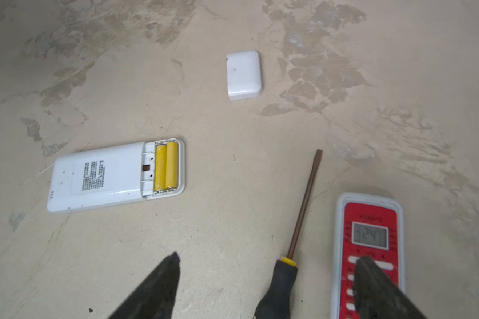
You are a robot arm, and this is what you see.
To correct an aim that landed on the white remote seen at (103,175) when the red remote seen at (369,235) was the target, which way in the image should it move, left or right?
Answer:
right
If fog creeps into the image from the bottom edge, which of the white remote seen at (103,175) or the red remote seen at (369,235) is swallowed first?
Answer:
the red remote
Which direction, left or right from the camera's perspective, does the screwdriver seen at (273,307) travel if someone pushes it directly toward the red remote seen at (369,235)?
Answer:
right
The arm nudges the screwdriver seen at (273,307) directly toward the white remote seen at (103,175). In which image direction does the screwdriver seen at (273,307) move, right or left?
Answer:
left
